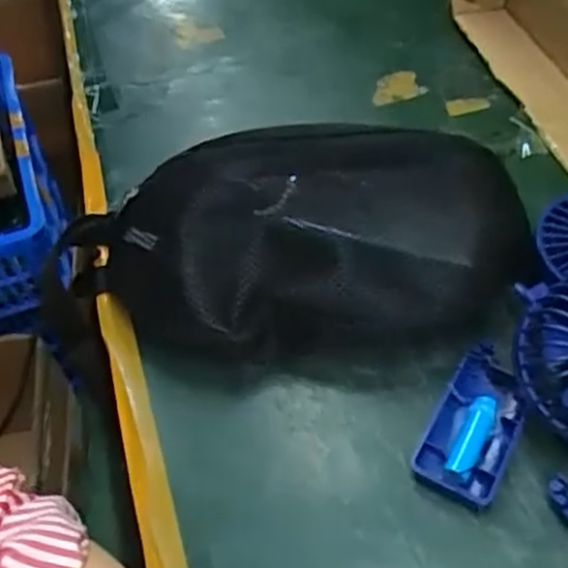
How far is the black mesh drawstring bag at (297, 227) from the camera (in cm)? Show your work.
Opposite edges: (65, 242), (523, 207)
True size ≈ 29.1 cm
Apparent size = √((523 - 65)² + (242 - 207)²) = 459 px
Focal length ≈ 720 px
Depth = focal length × true size / apparent size = 720 × 29.1 / 459 = 45.6 cm
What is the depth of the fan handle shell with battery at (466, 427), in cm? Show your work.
Opposite edges: (490, 345), (421, 482)
True size ≈ 8.6 cm
Apparent size = √((490 - 421)² + (482 - 345)²) = 153 px
Depth = focal length × true size / apparent size = 720 × 8.6 / 153 = 40.5 cm
